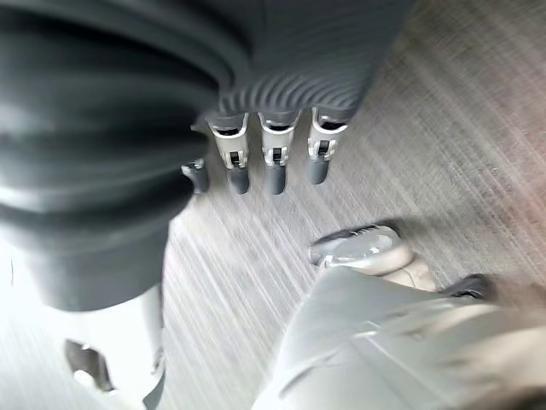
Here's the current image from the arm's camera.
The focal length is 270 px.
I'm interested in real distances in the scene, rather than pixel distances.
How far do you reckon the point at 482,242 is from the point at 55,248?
0.681 meters
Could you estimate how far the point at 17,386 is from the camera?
1.056 meters
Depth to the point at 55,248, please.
0.049 meters
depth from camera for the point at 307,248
0.651 meters
